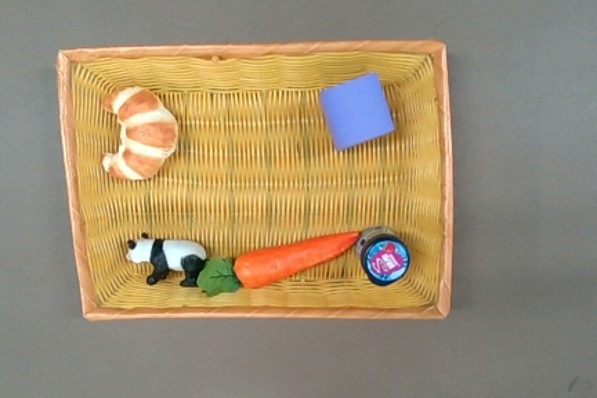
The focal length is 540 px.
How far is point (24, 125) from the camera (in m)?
0.615
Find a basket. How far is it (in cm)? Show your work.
Pixel: (254, 176)
Edge pixels: (68, 187), (450, 177)
Apparent size = √((450 − 68)² + (187 − 177)²) = 382 px
Actual size ≈ 39.7 cm
Distance = focal length × actual size / apparent size = 540 × 39.7 / 382 = 56.1 cm
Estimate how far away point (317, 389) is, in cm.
64.3
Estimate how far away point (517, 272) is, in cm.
61.8
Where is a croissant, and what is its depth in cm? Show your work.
Pixel: (148, 137)
Edge pixels: (140, 87), (140, 178)
Apparent size = 178 − 87 = 91 px
Actual size ≈ 9.7 cm
Distance = focal length × actual size / apparent size = 540 × 9.7 / 91 = 57.6 cm
